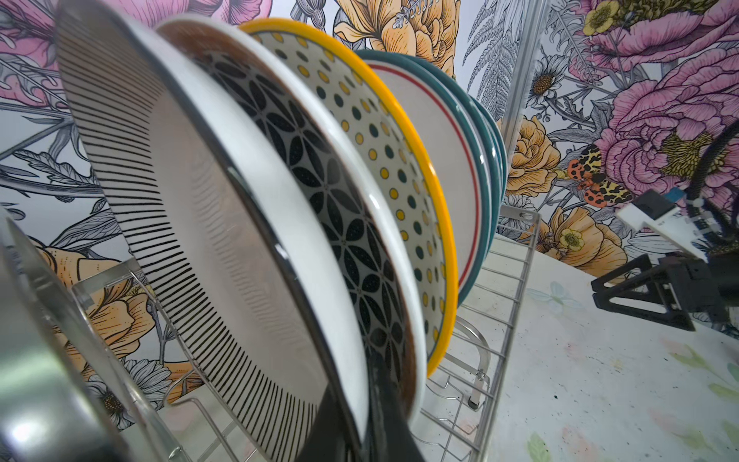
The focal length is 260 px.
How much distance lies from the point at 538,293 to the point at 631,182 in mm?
339

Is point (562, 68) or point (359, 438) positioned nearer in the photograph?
point (359, 438)

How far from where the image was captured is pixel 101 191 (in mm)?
295

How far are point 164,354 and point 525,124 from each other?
995 mm

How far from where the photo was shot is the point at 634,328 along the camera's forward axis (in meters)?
0.55

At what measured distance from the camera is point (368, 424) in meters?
0.07

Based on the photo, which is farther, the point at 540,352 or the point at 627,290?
the point at 540,352

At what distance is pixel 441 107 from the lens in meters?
0.15

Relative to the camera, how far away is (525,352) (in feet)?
1.65

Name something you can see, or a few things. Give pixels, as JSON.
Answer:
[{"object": "neighbour", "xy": [340, 200]}]

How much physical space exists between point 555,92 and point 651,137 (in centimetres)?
22.5

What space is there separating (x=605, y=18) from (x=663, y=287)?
616mm

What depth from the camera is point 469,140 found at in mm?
150

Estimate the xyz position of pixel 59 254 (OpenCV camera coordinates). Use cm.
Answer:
(-33.6, 3.3, 29.0)

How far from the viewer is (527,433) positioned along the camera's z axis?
15.37 inches

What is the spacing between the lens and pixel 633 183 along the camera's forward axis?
63.2 centimetres

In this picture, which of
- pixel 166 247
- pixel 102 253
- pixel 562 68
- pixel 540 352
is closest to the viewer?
pixel 166 247

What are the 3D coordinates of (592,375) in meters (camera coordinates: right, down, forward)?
(0.415, 0.254, 0.464)
